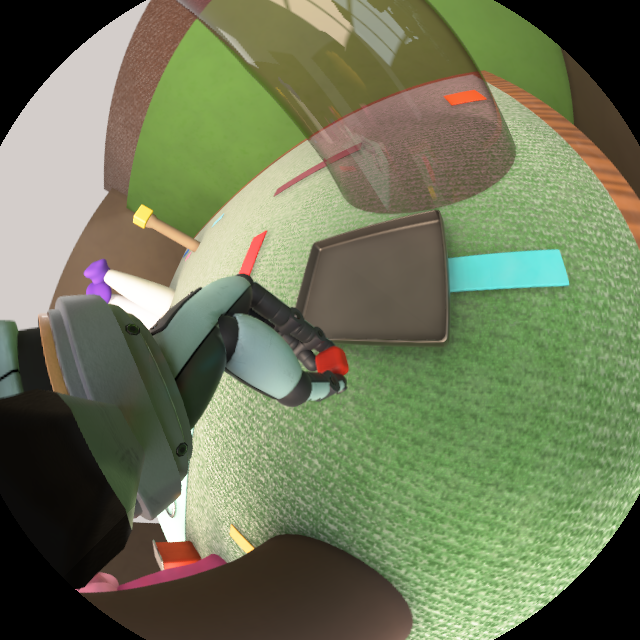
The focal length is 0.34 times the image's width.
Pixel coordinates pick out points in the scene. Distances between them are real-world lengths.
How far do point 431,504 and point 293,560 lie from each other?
19.1cm

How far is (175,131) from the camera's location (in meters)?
1.08

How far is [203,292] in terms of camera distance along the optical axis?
0.262 ft

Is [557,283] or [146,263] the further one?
[146,263]

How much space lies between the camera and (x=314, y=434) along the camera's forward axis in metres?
0.29

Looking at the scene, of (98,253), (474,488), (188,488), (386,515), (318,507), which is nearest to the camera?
(474,488)

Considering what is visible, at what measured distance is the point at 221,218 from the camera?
4.437ft

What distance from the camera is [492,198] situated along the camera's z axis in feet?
0.73

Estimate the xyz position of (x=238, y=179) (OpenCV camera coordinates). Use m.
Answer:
(-0.770, -1.327, 1.680)

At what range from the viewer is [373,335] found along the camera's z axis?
27.7 centimetres

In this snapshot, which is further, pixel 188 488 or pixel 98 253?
pixel 98 253

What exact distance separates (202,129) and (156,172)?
0.92 meters

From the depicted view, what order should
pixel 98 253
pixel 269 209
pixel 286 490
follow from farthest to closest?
pixel 98 253 > pixel 269 209 > pixel 286 490

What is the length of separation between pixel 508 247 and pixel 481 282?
0.07m

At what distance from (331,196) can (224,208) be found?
54.57 inches

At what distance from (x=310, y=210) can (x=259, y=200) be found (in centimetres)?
51.1

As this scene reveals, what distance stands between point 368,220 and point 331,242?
0.270 ft

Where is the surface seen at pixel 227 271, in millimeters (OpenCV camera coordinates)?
(-347, -182, 761)

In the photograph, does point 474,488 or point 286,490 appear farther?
point 286,490

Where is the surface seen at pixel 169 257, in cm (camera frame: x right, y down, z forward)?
(-230.9, -95.9, 272.5)

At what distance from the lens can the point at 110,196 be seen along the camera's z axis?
1.81 m

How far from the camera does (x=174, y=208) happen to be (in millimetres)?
2135

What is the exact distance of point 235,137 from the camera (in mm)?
1219
